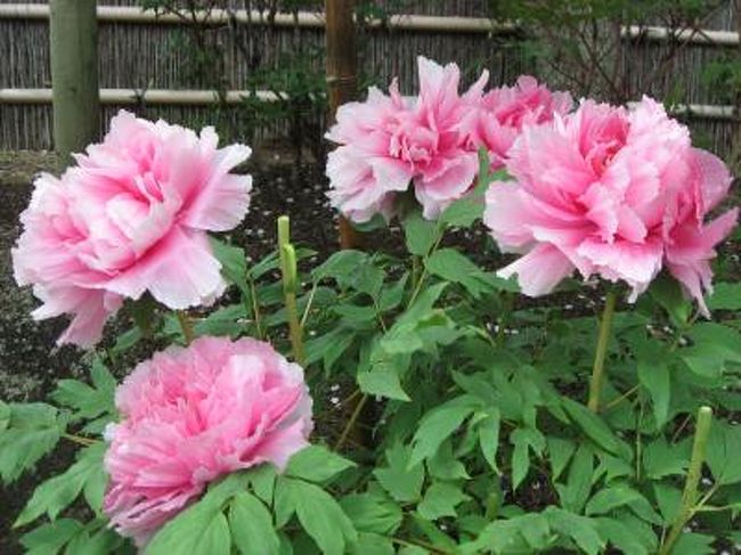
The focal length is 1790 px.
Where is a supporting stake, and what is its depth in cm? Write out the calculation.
Pixel: (291, 288)
Edges: (282, 215), (299, 364)
Size in pixels = √((299 - 282)² + (364 - 215)²) = 150 px
True size ≈ 12.0 cm
Distance = focal length × true size / size in pixels = 1790 × 12.0 / 150 = 143.2 cm
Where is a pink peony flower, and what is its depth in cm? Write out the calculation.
Pixel: (610, 201)
Edges: (487, 201), (735, 210)
Size in pixels = √((735 - 487)² + (210 - 201)²) = 248 px
True size ≈ 18.6 cm
Distance = focal length × true size / size in pixels = 1790 × 18.6 / 248 = 134.2 cm
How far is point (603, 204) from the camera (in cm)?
132.3
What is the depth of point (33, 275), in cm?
136.7
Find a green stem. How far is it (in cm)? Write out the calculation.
Pixel: (601, 352)
Edges: (592, 410), (611, 291)
Size in pixels = √((611 - 592)² + (410 - 291)²) = 121 px
True size ≈ 9.7 cm
Distance = focal length × true size / size in pixels = 1790 × 9.7 / 121 = 143.5 cm
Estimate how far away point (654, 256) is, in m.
1.31
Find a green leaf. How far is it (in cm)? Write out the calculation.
Pixel: (64, 487)
Edges: (16, 527), (105, 447)
Size in pixels = √((105 - 16)² + (527 - 447)²) = 120 px
True size ≈ 9.2 cm
Distance = focal length × true size / size in pixels = 1790 × 9.2 / 120 = 137.2 cm
